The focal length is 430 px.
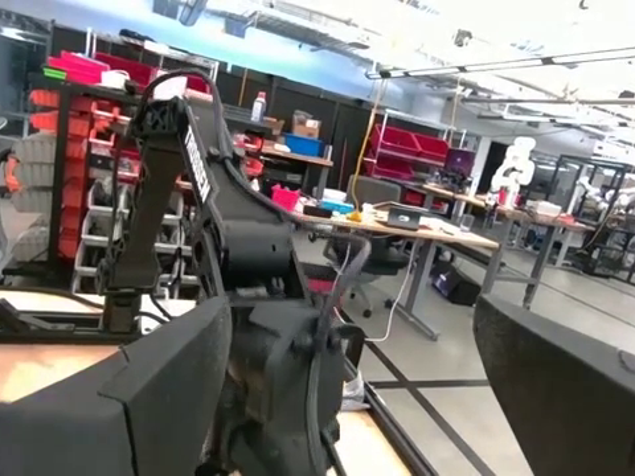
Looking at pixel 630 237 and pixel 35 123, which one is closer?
pixel 35 123

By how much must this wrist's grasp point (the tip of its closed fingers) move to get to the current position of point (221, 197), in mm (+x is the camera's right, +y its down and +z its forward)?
(-86, -52, 238)

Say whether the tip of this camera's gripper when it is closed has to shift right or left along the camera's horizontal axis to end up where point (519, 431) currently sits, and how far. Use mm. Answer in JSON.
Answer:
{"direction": "right", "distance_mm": 32}

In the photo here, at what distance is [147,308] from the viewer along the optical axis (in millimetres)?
746

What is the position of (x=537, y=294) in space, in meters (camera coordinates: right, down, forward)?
(2.288, 0.585, 4.474)

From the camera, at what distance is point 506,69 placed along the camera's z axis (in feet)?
16.419

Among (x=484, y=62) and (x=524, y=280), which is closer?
(x=524, y=280)

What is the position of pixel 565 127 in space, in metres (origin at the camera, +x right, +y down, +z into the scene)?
(3.100, -1.382, 5.387)

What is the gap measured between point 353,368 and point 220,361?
0.670 meters

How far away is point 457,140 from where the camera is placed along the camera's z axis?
5.284m

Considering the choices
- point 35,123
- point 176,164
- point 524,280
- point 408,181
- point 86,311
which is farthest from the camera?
point 408,181

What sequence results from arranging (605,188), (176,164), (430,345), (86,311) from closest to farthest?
(176,164)
(86,311)
(430,345)
(605,188)

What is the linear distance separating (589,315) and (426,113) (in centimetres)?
290.6

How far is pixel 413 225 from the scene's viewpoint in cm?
274.2

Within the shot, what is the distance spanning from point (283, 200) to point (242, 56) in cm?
326.7

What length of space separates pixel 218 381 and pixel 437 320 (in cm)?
356.6

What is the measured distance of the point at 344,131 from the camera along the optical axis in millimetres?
4902

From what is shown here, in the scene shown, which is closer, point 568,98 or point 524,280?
point 524,280

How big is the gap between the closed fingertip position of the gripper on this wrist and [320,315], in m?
0.163

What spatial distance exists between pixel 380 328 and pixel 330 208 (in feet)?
3.374

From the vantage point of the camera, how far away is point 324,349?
0.267 metres

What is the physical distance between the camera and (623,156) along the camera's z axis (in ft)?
17.372

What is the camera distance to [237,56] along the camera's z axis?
195.86 inches

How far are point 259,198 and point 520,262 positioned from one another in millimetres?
5189

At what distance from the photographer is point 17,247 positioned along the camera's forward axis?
2.309 meters

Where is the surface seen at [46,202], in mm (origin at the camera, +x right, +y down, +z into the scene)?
(-1530, -198, 2377)

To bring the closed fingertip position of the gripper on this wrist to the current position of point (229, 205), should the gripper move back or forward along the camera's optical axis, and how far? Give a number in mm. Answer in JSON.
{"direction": "forward", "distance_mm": 234}
